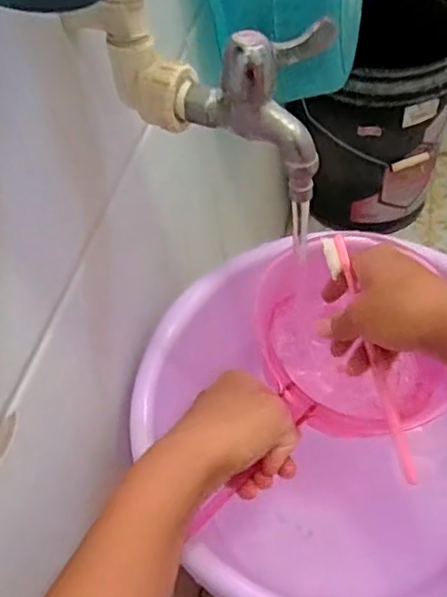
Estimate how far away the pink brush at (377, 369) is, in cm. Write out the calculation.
Opposite edges: (331, 238), (414, 484)
Real size parallel to the image plane ≈ 17.7 cm
Size in the image = √((414 − 331)² + (484 − 238)²) = 260 px
Focal length ≈ 590 px
Distance = focal length × real size / size in the image = 590 × 17.7 / 260 = 40.2 cm
